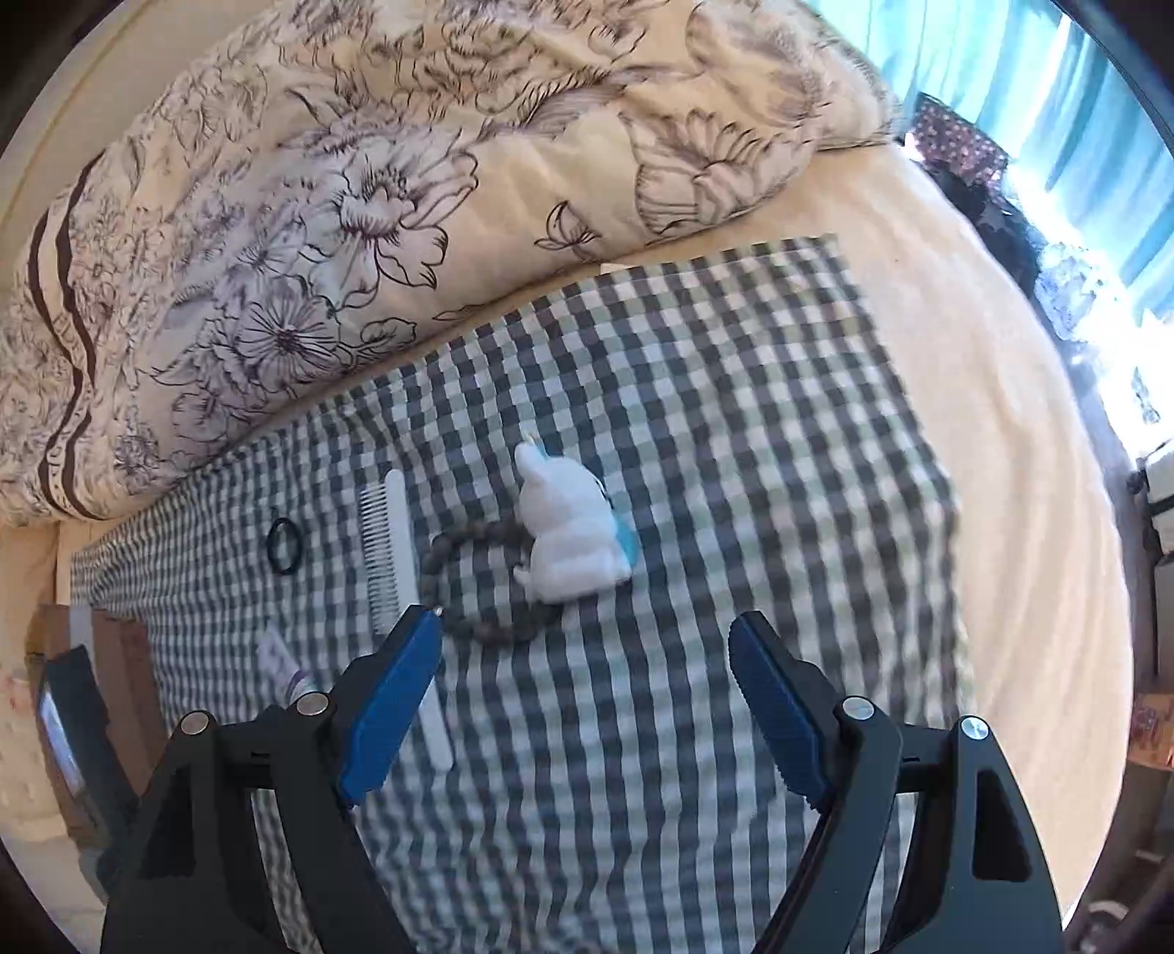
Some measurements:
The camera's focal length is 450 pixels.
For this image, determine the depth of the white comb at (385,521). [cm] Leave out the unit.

24.6

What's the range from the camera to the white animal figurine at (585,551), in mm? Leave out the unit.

210

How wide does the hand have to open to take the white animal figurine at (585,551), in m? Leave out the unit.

0.047

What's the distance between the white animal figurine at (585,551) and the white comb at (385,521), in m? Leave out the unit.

0.123

